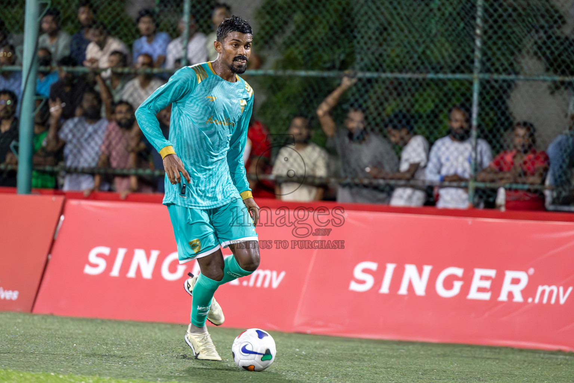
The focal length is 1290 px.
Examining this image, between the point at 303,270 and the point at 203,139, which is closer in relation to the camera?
the point at 203,139

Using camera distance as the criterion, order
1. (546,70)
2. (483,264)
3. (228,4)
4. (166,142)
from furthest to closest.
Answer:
(228,4)
(546,70)
(483,264)
(166,142)

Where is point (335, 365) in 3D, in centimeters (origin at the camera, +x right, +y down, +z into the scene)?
(34, 121, 898)

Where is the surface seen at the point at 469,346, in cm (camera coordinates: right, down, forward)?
(162, 137, 1148)

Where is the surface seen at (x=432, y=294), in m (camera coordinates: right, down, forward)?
(1.35, 0.96, 11.97)

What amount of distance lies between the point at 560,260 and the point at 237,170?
3.86 metres

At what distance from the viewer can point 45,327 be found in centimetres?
1115

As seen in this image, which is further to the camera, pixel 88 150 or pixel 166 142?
pixel 88 150

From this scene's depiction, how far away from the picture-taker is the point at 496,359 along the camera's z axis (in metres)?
10.2

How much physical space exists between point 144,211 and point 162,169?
231 cm

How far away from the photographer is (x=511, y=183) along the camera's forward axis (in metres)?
13.8

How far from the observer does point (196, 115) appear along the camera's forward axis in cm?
857

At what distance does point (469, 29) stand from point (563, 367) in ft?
19.9

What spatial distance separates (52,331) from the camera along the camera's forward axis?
1076 cm

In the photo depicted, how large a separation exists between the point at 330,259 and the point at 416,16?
13.5 ft

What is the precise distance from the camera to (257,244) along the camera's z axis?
888cm

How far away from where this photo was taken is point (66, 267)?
43.3ft

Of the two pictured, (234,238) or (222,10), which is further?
(222,10)

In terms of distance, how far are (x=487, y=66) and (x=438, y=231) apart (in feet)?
12.0

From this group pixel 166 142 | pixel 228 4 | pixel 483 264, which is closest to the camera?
pixel 166 142

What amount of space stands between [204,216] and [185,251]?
27 centimetres

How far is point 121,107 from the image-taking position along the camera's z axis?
52.4 feet

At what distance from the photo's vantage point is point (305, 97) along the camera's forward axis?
54.9 ft
